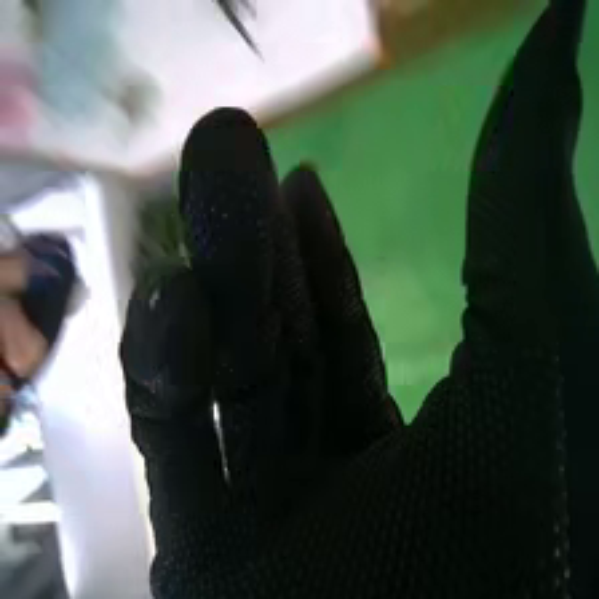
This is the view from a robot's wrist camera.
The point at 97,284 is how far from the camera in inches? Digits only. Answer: 103.4
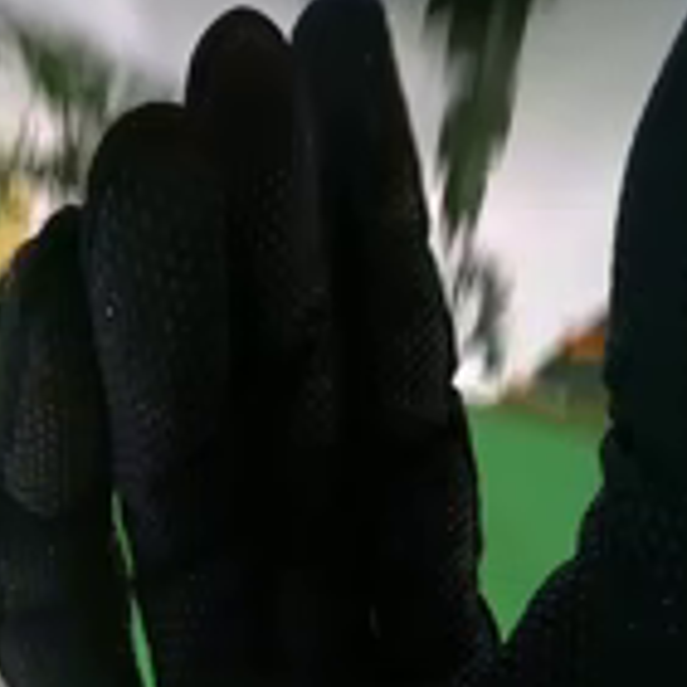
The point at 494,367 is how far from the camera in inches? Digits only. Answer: 14.2
